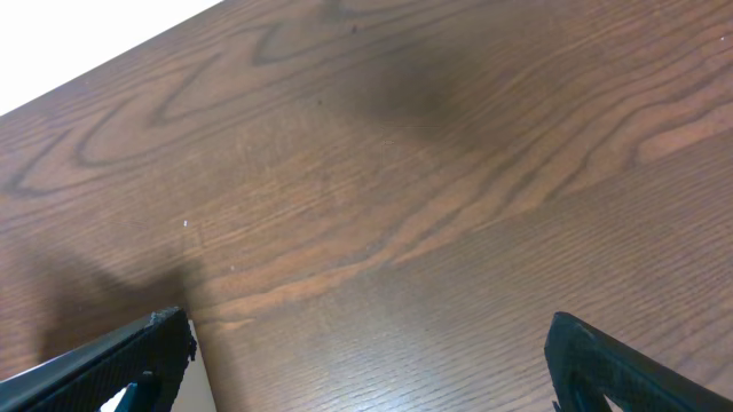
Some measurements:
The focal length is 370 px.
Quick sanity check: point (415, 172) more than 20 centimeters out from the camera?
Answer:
yes
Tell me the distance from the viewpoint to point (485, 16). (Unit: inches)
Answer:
14 inches
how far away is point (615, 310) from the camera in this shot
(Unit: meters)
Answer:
0.29 meters
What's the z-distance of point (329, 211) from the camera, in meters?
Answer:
0.35 meters
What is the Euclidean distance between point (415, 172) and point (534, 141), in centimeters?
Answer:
11 centimeters
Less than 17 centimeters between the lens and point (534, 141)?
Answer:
no
